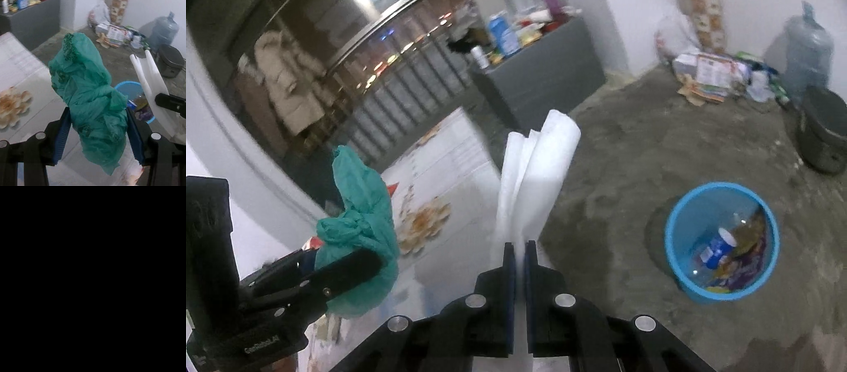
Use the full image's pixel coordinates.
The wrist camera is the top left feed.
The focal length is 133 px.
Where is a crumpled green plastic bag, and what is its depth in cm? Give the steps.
Pixel: (89, 89)
Edges: (70, 113), (117, 91)
Size in pixels = sqrt((117 - 70)^2 + (113 - 91)^2) = 52 px
Physical size ≈ 4.2 cm
Distance from the camera = focal length * physical size / size in pixels = 133 * 4.2 / 52 = 10.7 cm
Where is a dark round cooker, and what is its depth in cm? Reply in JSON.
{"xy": [171, 63], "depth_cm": 94.1}
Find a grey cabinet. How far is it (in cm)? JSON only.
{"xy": [36, 18], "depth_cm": 89.8}
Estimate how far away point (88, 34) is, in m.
1.331
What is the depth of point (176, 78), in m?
1.112
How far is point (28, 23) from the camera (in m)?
0.853
